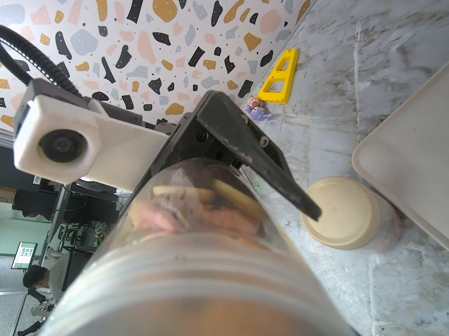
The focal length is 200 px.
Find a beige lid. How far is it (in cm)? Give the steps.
Position in the image: (346, 227)
Endpoints: (333, 247), (350, 179)
Size in the image = sqrt((350 - 333)**2 + (247 - 179)**2) = 70 px
Physical size ~ 7.9 cm
Depth = focal length * physical size / size in the image = 200 * 7.9 / 70 = 22.6 cm
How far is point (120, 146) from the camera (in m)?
0.130
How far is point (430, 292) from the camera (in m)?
0.242
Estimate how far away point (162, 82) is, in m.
0.610
